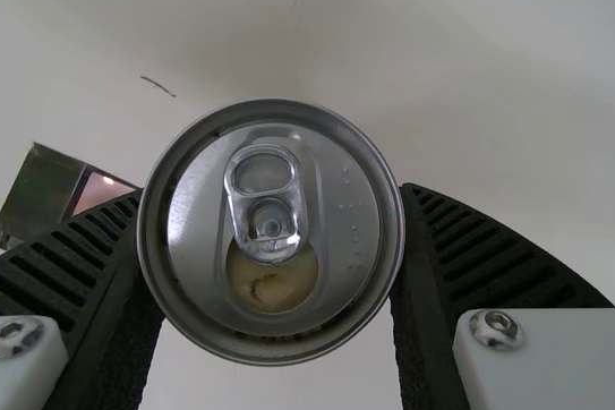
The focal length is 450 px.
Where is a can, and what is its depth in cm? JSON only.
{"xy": [272, 214], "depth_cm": 8.8}
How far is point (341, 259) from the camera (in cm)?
9.0
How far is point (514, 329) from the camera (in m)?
0.063
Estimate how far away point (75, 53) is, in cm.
24.8
